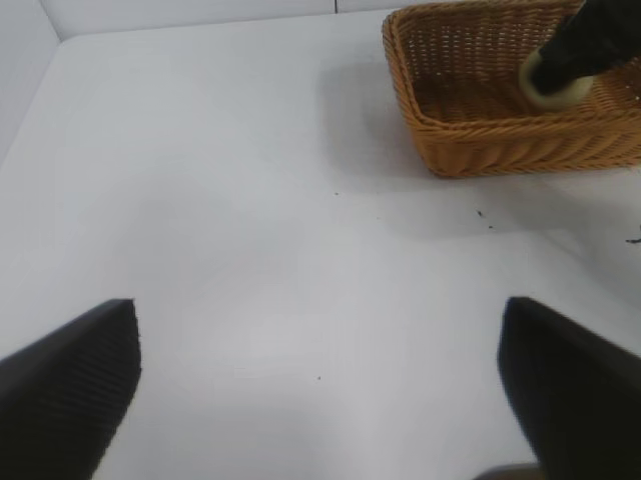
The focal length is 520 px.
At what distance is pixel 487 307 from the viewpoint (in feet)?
1.241

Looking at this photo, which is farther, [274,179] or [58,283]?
[274,179]

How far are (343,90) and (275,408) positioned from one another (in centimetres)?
33.4

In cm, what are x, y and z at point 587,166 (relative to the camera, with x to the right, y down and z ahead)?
(22.5, -5.2, 45.1)

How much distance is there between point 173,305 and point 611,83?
1.512 ft

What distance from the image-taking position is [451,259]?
403mm

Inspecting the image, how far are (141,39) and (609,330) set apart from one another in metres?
0.566

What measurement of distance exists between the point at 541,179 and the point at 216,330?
0.299 metres

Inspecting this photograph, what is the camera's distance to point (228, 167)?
18.64 inches

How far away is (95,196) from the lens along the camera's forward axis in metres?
0.457

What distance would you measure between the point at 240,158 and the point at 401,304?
0.678 feet

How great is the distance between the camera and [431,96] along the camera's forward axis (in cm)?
51.3

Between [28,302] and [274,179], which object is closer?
[28,302]

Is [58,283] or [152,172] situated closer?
[58,283]

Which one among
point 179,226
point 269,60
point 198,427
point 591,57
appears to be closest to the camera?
point 198,427

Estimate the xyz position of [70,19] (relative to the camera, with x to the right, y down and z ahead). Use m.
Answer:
(-0.301, -0.244, 0.612)

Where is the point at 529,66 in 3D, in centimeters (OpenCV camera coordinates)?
(17.6, -14.0, 45.4)

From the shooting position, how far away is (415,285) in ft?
1.279

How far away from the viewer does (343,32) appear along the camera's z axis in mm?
604

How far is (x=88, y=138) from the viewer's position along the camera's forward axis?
1.663 ft

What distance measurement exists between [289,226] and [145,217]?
12.3cm

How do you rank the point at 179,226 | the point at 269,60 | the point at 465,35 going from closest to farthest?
the point at 179,226
the point at 465,35
the point at 269,60

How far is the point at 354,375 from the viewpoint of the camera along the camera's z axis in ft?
1.143
